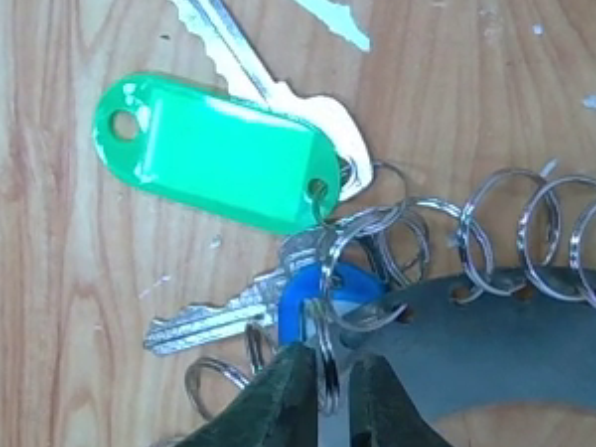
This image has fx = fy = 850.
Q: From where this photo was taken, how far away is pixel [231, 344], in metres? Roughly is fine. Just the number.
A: 0.18
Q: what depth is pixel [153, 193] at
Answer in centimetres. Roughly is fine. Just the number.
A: 17
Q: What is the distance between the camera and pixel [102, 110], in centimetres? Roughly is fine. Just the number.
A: 17
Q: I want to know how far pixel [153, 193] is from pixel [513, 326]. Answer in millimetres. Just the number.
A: 73
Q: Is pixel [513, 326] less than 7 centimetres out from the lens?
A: Nope
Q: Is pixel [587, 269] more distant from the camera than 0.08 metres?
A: Yep
